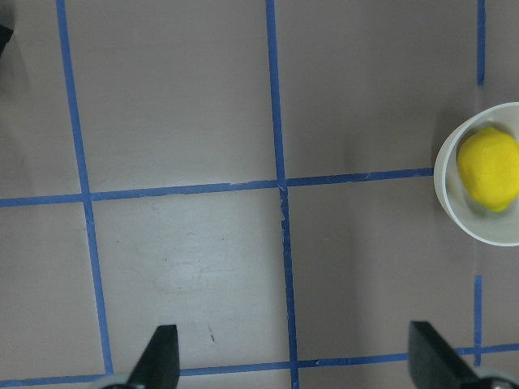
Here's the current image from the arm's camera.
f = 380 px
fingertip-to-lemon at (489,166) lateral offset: Right by 22.9 centimeters
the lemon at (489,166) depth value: 40.2 centimeters
